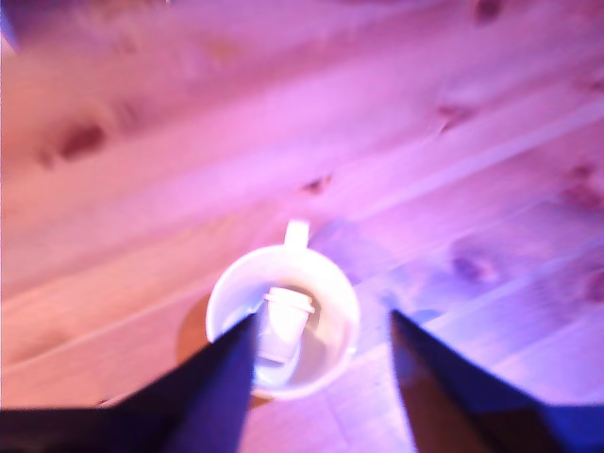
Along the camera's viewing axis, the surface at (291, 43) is 0.402 meters out.
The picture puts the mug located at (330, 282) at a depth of 0.248 meters.
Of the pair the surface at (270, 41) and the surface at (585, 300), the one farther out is the surface at (270, 41).
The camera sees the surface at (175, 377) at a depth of 0.093 meters.
